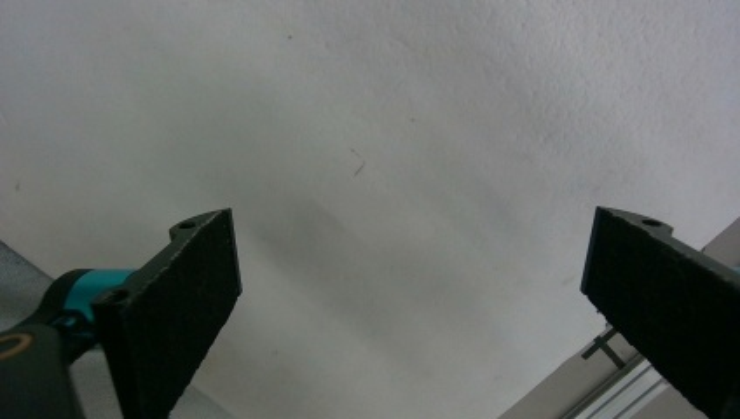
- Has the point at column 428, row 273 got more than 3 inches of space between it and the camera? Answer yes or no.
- yes
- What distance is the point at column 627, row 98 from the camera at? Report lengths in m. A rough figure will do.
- 0.12 metres or so.
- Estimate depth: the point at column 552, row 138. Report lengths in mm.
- It's about 123 millimetres away.
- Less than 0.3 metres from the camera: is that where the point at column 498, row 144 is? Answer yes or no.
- yes
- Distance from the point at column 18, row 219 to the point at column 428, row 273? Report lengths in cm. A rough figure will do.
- Around 14 centimetres, point to point.
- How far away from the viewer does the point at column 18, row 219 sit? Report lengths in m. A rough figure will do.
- Looks like 0.12 metres.
